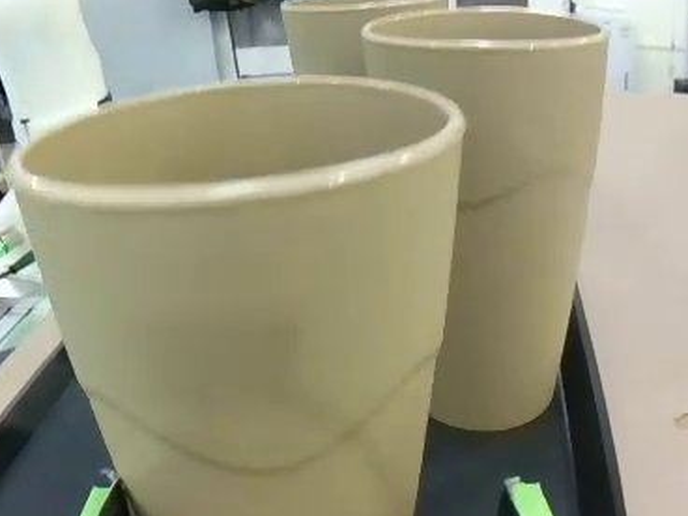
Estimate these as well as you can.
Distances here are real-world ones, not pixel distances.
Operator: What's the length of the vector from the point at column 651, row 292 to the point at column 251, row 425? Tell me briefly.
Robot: roughly 32.2 centimetres
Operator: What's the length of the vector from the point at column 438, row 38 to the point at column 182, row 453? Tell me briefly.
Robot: roughly 20.6 centimetres
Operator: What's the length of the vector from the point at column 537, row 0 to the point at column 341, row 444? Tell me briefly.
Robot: roughly 386.0 centimetres
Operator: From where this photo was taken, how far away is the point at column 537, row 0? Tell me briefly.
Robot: Close to 350.7 centimetres.
